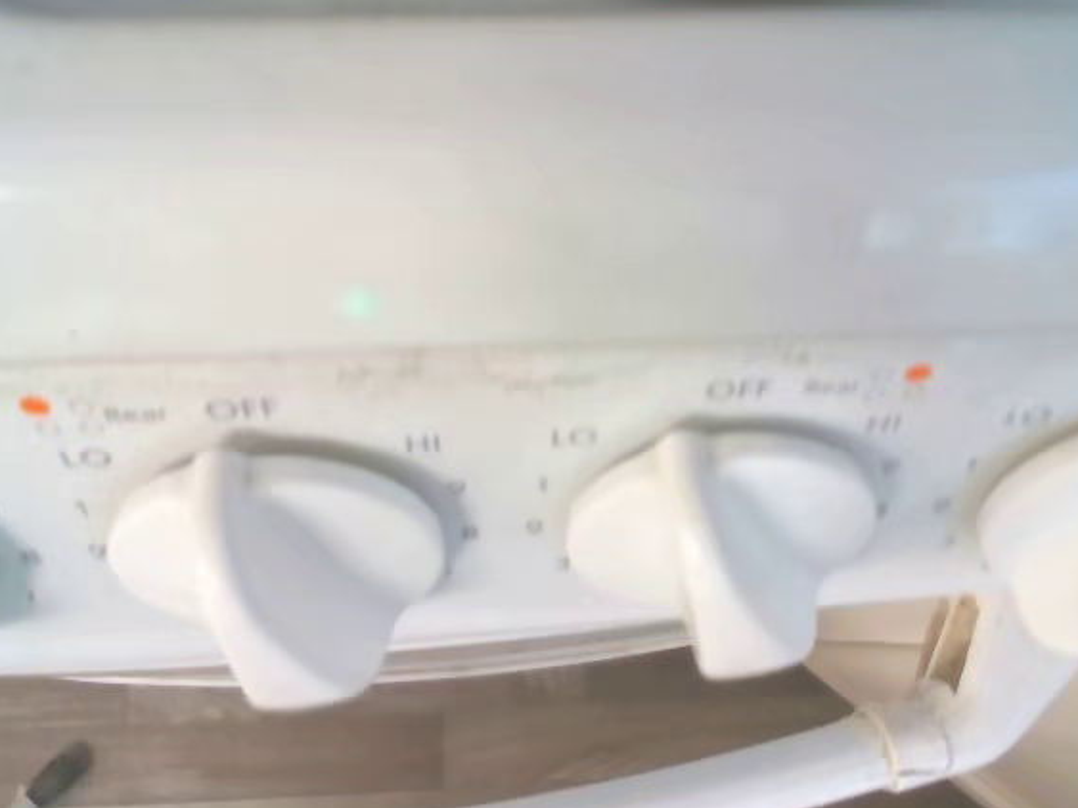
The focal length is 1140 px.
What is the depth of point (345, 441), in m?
0.166
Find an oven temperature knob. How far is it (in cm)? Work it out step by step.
Pixel: (299, 556)
Edge pixels: (212, 629), (364, 470)
Apparent size = √((364 - 212)² + (629 - 470)²) = 220 px
Actual size ≈ 3.0 cm
Depth = focal length · actual size / apparent size = 1140 · 3.0 / 220 = 15.5 cm
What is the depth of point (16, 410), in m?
0.155
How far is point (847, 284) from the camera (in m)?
0.150
